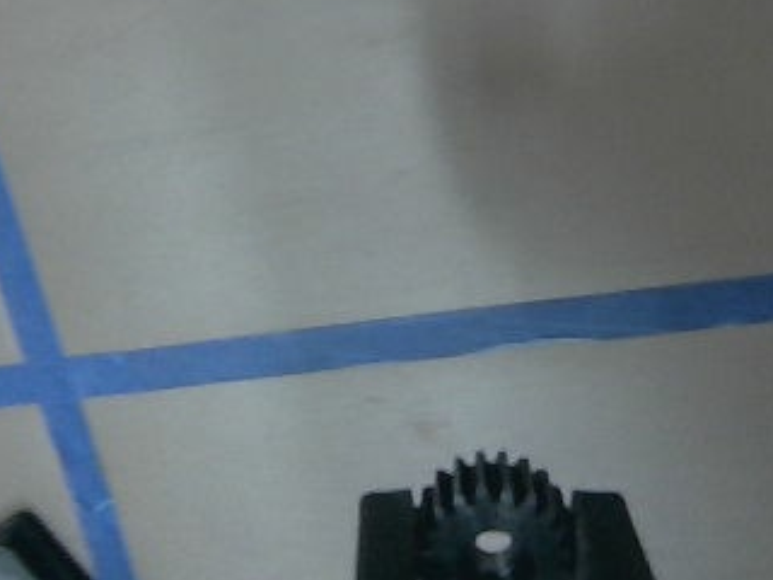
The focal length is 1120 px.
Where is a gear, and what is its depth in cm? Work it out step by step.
Position in the image: (498, 542)
Edges: (419, 542), (573, 542)
Size in pixels = 573 - 419 = 154 px
True size: about 2.0 cm
Distance from the camera = focal length * true size / size in pixels = 1120 * 2.0 / 154 = 14.5 cm
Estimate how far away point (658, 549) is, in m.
0.226
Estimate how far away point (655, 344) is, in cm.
21.5
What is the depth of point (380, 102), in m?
0.211
